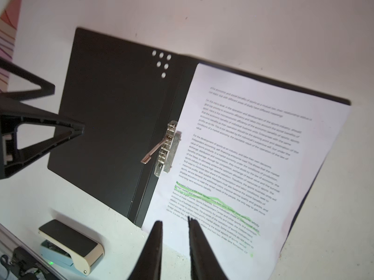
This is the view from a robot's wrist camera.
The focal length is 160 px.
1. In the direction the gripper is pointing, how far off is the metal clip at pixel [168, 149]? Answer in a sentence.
The forward offset of the metal clip at pixel [168, 149] from the gripper's fingertips along the gripper's pointing direction is 18.5 cm.
